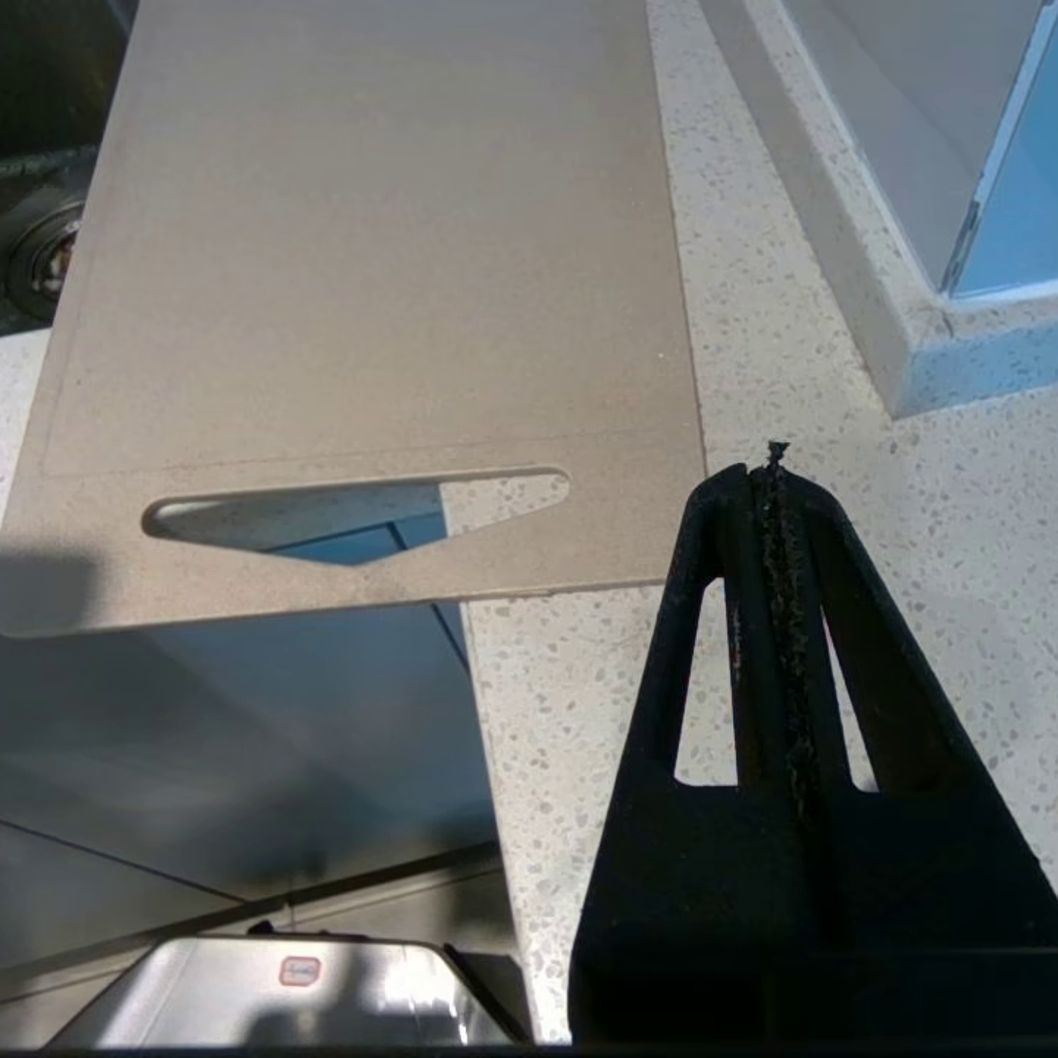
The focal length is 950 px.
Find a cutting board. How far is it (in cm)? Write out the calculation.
Location: (369, 303)
Opposite edges: (58, 321), (677, 269)
Apparent size = sqrt((677 - 58)**2 + (321 - 269)**2) = 621 px
True size ~ 24.7 cm
Distance from the camera = focal length * true size / apparent size = 950 * 24.7 / 621 = 37.8 cm
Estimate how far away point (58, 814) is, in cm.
61.0
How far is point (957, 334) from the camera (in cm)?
32.1
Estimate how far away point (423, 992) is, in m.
0.786
